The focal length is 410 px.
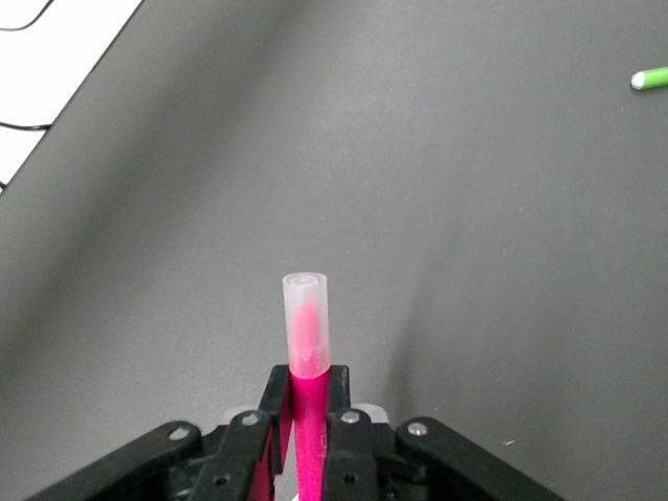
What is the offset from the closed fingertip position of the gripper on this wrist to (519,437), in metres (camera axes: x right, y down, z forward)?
(0.157, 0.085, 0.159)

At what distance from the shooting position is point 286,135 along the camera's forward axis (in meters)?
0.443

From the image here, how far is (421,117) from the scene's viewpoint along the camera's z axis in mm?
445

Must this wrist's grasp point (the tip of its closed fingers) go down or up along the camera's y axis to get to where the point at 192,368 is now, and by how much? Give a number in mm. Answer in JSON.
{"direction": "down", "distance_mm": 38}

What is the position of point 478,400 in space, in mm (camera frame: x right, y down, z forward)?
(117, 121, 335)

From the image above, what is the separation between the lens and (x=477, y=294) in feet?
1.208

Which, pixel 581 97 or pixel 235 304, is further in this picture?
pixel 581 97

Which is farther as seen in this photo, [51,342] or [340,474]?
[51,342]

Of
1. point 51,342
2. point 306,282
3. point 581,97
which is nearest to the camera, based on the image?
point 306,282

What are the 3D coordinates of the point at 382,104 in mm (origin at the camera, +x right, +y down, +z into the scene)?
(51, -169, 454)

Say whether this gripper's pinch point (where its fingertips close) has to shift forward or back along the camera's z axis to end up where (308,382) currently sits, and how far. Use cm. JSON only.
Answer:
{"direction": "back", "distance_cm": 2.3}

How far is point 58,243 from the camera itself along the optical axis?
0.406m

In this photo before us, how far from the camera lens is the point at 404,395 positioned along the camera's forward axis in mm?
339

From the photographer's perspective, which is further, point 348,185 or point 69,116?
point 69,116

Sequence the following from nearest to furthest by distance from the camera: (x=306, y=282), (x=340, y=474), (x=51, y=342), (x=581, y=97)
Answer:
(x=340, y=474) → (x=306, y=282) → (x=51, y=342) → (x=581, y=97)

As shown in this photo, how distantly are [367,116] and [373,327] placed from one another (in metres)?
0.235

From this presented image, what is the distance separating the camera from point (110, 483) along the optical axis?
91mm

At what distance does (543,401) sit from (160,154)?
0.444 m

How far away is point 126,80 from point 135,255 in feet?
0.769

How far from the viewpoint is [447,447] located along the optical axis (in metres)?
0.103

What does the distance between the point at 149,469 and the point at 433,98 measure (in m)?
0.450

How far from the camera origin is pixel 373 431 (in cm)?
11.5

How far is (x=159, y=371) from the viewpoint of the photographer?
13.93 inches

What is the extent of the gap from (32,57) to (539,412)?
2.273ft

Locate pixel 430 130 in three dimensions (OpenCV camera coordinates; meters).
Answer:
(0.101, -0.134, 0.437)

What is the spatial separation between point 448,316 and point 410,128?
0.209 m

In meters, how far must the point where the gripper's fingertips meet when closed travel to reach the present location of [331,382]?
0.027
